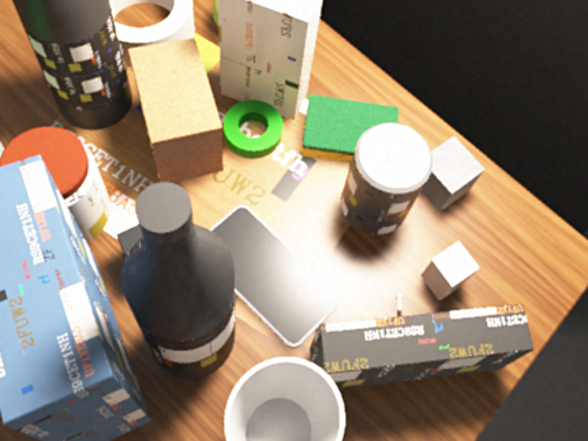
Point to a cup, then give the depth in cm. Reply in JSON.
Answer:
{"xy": [284, 421], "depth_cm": 63.2}

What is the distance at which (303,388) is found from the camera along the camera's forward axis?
0.60m

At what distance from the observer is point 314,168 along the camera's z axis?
2.409 ft

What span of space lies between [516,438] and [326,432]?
1.12 meters

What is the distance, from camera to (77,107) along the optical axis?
27.22 inches

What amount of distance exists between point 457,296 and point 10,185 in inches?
16.85

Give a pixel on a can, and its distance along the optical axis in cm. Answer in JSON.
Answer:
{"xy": [385, 178], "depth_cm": 61.2}

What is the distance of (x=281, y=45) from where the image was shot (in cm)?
64.1

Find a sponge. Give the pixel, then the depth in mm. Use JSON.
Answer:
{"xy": [340, 126], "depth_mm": 727}

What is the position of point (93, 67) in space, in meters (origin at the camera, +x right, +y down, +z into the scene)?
(-0.184, -0.142, 0.638)

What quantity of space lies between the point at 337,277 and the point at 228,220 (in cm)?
12.4

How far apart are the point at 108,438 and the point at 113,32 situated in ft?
1.17

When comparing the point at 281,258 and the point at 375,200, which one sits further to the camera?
the point at 281,258

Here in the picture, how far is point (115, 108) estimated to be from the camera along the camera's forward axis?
71.4cm

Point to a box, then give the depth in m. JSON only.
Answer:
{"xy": [41, 310], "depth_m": 0.446}

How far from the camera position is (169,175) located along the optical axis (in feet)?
2.29

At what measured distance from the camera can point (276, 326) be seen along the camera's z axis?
65.8 cm

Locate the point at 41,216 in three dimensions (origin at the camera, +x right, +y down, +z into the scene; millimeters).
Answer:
(-165, -4, 469)

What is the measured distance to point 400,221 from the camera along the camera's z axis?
0.69 meters
